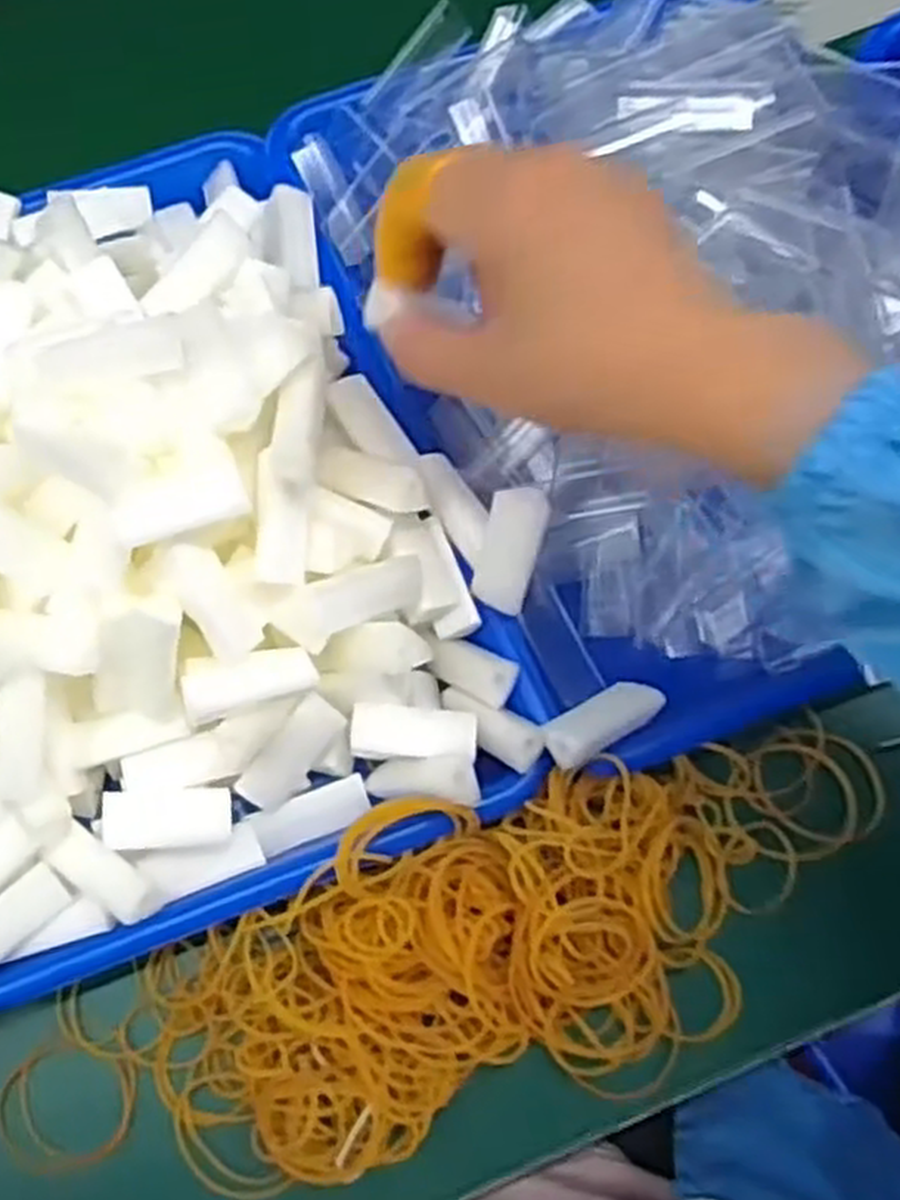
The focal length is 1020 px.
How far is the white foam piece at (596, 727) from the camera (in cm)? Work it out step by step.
Endpoints: (552, 760), (659, 689)
Real span ≈ 4.6 cm
Apparent span = √((659 − 552)² + (760 − 689)²) = 128 px
Depth = focal length × real span ÷ apparent span = 1020 × 4.6 ÷ 128 = 36.7 cm
